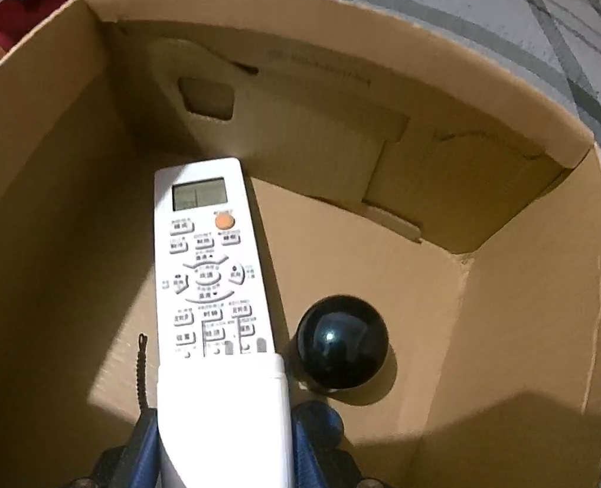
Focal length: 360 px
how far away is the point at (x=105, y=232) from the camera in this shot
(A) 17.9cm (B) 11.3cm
A
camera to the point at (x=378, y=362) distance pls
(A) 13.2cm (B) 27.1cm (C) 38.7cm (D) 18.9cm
A
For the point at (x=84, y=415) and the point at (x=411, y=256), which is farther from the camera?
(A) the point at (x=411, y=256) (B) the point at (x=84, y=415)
A
